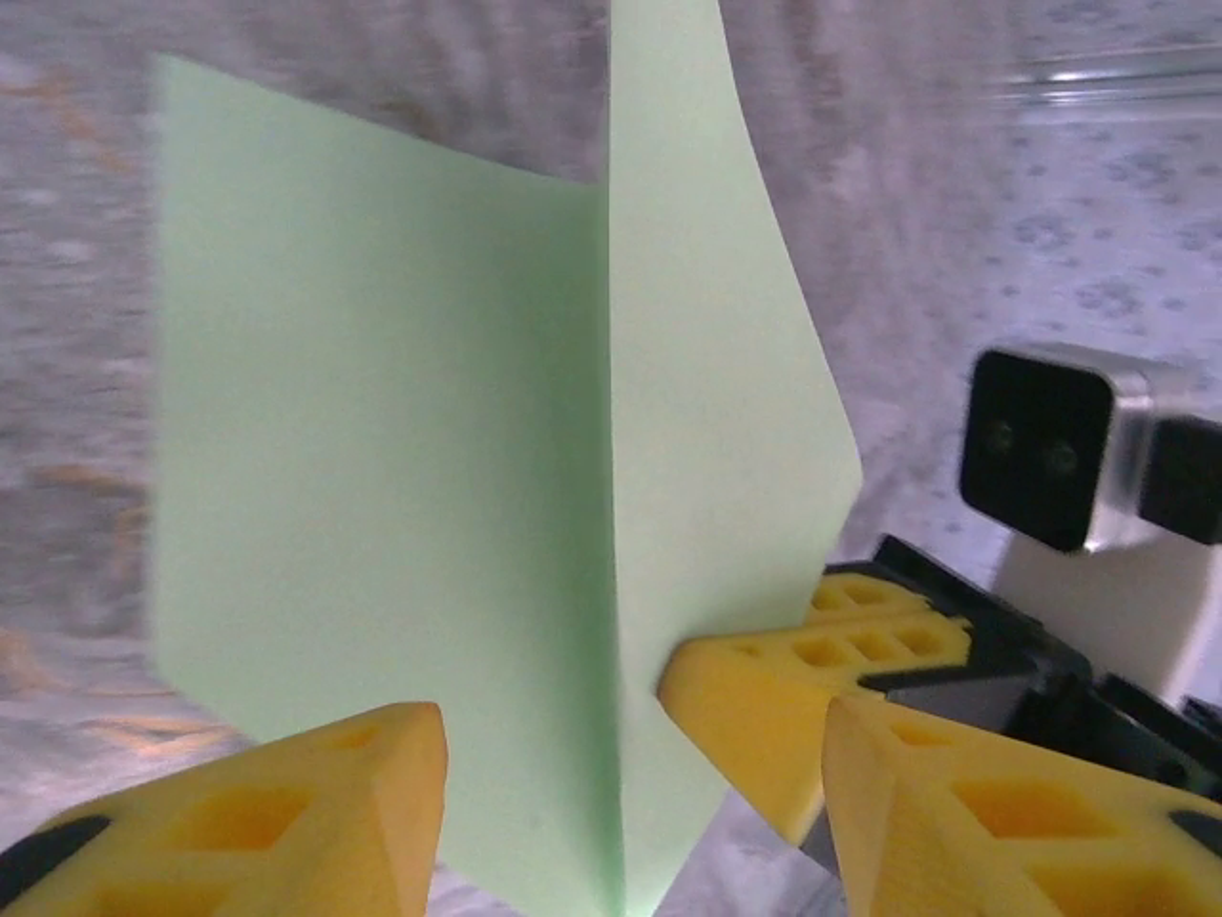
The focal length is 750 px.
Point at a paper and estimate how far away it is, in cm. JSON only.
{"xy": [506, 438], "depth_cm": 16.7}
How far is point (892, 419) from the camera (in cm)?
49.5
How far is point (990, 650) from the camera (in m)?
0.153
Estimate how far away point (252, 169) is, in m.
0.125
